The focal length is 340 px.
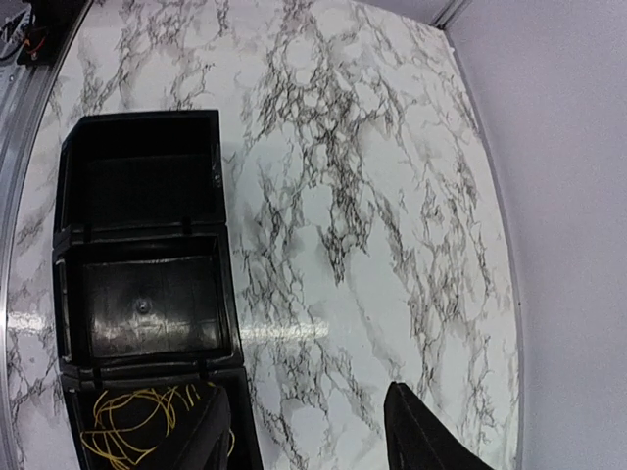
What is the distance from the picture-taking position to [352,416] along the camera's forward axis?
0.35 meters

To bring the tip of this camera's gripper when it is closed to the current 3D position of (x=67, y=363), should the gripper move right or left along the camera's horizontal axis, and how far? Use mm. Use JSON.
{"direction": "left", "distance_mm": 212}

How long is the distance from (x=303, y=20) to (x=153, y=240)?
0.45m

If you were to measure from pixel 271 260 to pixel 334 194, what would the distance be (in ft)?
0.39

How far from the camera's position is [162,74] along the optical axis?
390 millimetres

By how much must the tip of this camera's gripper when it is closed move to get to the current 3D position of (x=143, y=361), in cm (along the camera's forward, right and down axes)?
(15.3, -13.7, 5.7)

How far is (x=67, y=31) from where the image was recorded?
352 mm

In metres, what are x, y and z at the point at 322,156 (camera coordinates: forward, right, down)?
(0.429, 0.022, -0.098)

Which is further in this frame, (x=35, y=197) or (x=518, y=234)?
(x=518, y=234)

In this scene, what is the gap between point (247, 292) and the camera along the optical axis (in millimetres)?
353

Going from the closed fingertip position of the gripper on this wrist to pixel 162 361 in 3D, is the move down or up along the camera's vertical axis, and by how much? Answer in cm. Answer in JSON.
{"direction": "down", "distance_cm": 5.4}

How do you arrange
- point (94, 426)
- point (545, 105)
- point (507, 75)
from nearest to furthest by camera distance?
1. point (94, 426)
2. point (545, 105)
3. point (507, 75)

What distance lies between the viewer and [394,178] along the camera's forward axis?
45.6 cm

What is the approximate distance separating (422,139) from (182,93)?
1.182 feet

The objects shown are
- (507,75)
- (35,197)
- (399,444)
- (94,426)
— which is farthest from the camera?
(507,75)

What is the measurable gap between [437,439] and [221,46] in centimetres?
51.0

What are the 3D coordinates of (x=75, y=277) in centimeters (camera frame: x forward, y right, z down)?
(27.9, -22.7, 4.5)

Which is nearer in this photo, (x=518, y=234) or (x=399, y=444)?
(x=399, y=444)

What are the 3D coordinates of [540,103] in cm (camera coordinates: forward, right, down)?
(44.9, 39.8, -21.9)

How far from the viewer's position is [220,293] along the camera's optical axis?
0.28 meters

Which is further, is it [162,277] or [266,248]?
[266,248]

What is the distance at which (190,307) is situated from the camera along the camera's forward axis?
1.072 ft

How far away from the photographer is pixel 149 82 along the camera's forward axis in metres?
0.38

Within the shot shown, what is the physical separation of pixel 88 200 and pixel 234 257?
178 millimetres

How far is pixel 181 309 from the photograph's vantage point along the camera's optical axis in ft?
1.06

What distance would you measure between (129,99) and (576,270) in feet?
2.20

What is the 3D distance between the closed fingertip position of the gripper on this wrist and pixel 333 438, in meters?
0.30
